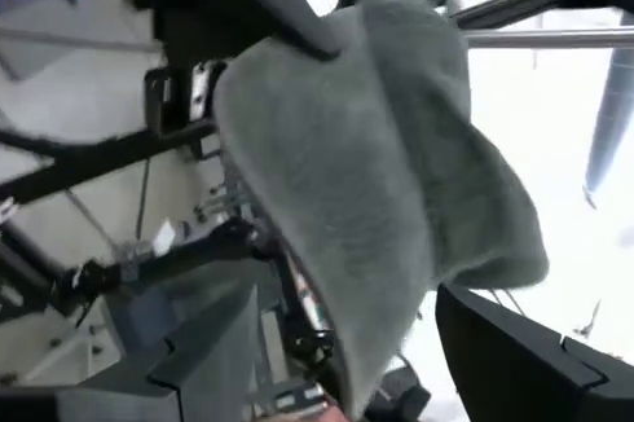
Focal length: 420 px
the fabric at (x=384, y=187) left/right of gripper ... right
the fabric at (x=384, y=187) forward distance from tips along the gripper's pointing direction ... 0.068 metres
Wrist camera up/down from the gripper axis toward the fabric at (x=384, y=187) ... up
